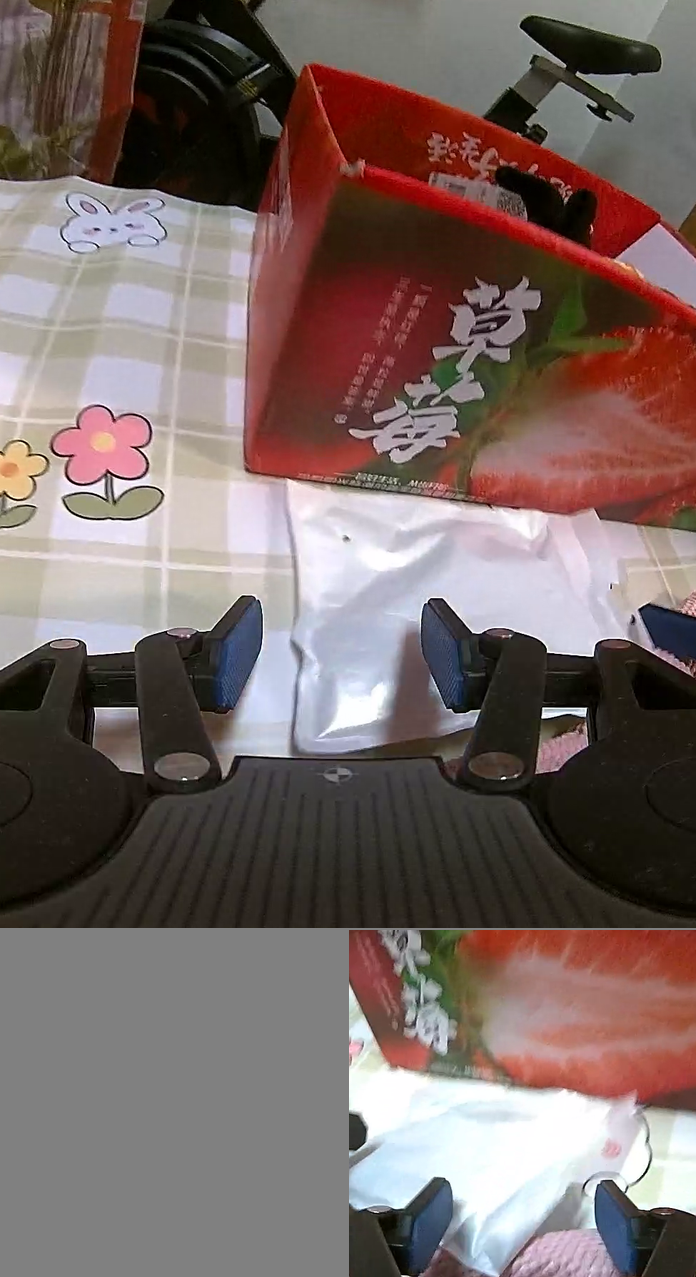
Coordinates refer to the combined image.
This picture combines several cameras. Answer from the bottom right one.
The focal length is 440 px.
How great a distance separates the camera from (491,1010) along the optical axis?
217mm

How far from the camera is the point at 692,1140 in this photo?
198 millimetres

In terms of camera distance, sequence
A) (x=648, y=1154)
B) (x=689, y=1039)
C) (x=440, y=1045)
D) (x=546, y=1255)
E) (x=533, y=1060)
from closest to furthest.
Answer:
(x=546, y=1255)
(x=689, y=1039)
(x=648, y=1154)
(x=533, y=1060)
(x=440, y=1045)

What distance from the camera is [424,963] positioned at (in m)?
0.213

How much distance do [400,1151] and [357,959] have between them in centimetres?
12.0

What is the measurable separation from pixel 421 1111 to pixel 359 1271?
191 mm

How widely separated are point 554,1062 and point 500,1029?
3.2 centimetres

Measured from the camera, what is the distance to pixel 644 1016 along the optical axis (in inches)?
7.07

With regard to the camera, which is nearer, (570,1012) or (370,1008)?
(570,1012)

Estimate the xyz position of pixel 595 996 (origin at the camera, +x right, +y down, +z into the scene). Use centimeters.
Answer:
(3.1, -4.5, 18.4)

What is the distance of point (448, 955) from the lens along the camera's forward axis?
0.664 ft

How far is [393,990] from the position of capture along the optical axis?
23.7cm

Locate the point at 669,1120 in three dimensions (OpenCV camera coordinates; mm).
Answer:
(72, 9, 209)

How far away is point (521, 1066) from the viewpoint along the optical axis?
0.237m

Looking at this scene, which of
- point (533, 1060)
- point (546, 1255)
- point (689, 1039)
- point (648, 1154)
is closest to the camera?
point (546, 1255)

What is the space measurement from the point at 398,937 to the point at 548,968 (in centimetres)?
8.3

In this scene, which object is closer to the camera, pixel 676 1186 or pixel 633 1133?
pixel 676 1186

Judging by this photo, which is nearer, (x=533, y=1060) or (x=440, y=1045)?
(x=533, y=1060)

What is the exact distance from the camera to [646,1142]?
204 millimetres

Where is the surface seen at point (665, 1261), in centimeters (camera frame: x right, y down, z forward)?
(2.6, 2.9, 7.3)

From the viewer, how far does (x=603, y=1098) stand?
0.227 m

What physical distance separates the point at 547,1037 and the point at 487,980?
0.132ft

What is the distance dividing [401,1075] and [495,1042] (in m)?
0.088
